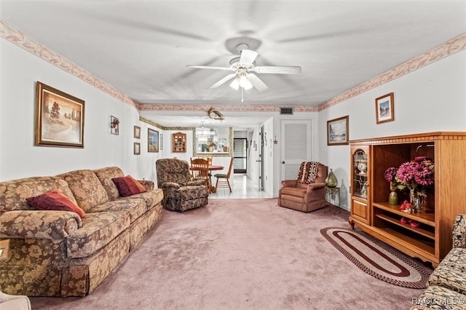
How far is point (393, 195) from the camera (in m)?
2.758
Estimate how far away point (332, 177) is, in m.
4.312
